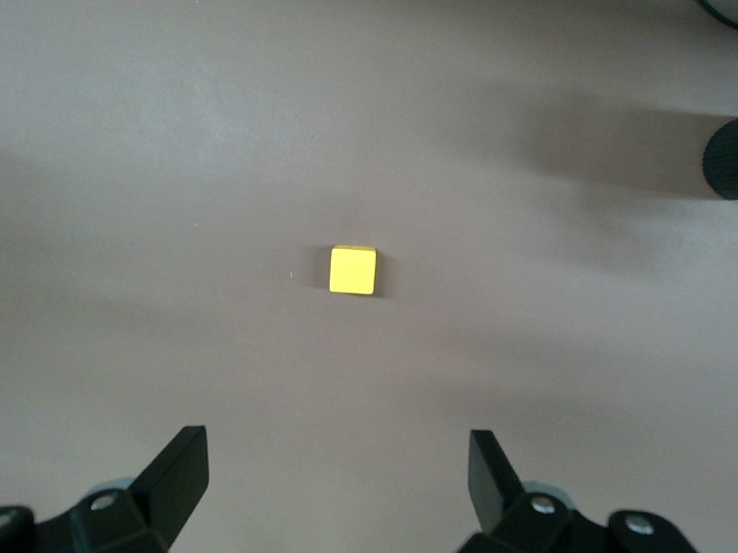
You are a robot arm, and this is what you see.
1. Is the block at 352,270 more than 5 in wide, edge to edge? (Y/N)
N
